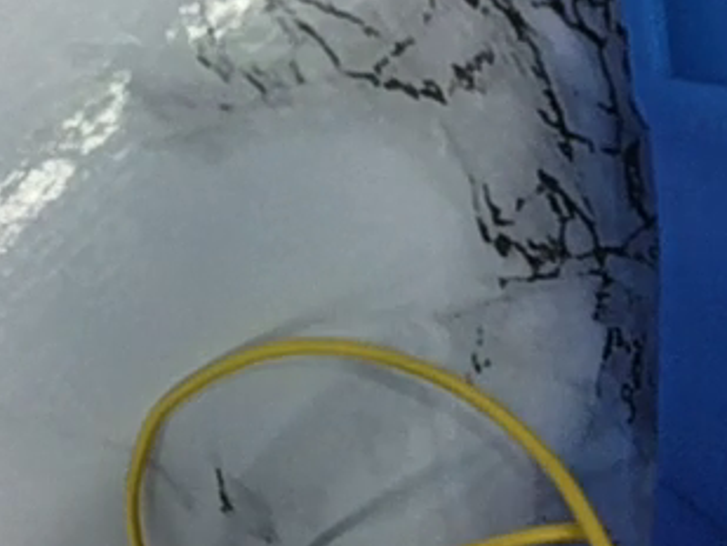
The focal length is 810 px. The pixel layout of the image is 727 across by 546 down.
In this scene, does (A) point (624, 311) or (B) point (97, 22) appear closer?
(B) point (97, 22)

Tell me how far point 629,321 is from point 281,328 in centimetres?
4.8

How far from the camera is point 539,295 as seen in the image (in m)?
0.106

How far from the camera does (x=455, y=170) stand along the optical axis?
100mm

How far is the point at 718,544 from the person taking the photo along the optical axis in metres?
0.075

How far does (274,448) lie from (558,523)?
0.144ft

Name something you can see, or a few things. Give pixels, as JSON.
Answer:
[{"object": "yellow cable", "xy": [342, 347]}]

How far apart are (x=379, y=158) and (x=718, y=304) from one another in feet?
0.145

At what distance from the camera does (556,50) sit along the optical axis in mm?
100

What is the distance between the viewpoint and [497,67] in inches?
3.89

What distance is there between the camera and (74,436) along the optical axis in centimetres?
9.7

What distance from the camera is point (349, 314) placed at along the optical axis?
0.332 feet

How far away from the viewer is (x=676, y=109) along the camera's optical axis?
0.243 feet

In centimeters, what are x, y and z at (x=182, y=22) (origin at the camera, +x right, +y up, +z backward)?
(-2.1, 2.9, -9.0)

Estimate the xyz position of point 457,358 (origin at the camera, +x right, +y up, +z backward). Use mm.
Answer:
(12, -11, -105)
